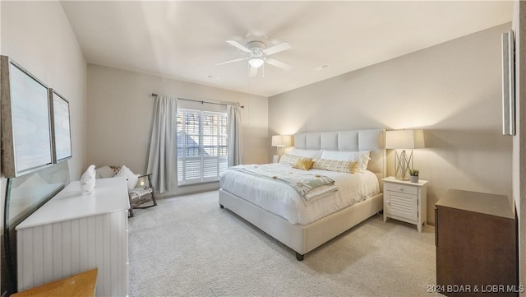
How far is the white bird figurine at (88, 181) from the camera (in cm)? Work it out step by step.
Endpoints: (90, 165), (90, 193)
Physical span ≈ 24.2 cm
Span in pixels = 193 - 165 = 28 px
Focal length ≈ 190 px
Depth = focal length × physical span / span in pixels = 190 × 24.2 / 28 = 164.2 cm
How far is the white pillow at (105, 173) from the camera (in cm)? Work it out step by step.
Endpoints: (96, 173), (115, 172)
Physical span ≈ 33.7 cm
Span in pixels = √((115 - 96)² + (173 - 172)²) = 19 px
Depth = focal length × physical span / span in pixels = 190 × 33.7 / 19 = 337.0 cm
